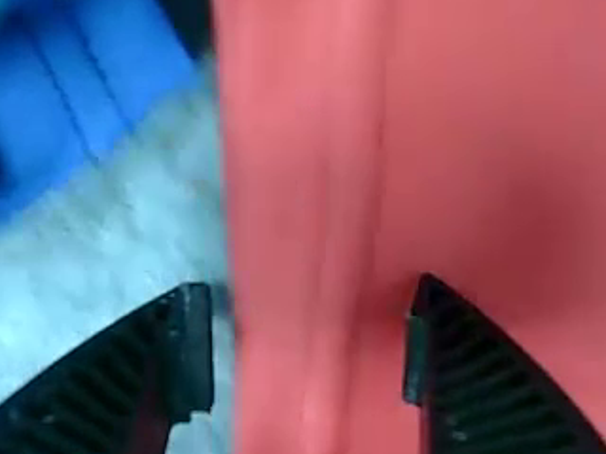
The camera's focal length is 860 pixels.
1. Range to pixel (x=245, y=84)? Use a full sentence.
Relative to the camera, pixel (x=245, y=84) sits at a depth of 114 millimeters.
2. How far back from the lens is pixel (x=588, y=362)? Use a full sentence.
Pixel (x=588, y=362) appears at a camera distance of 133 millimeters.
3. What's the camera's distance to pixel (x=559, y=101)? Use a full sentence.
The estimated depth of pixel (x=559, y=101) from the camera is 119 millimeters.
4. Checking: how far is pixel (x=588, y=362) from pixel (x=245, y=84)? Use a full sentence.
Going straight from pixel (x=588, y=362) to pixel (x=245, y=84) covers 66 millimeters.
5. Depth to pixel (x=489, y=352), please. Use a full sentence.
The camera depth at pixel (x=489, y=352) is 110 millimeters.
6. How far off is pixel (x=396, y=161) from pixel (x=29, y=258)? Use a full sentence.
The estimated distance from pixel (x=396, y=161) to pixel (x=29, y=258) is 55 millimeters.
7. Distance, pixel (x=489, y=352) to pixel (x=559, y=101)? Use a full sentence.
In the real scene, pixel (x=489, y=352) and pixel (x=559, y=101) are separated by 36 millimeters, point to point.
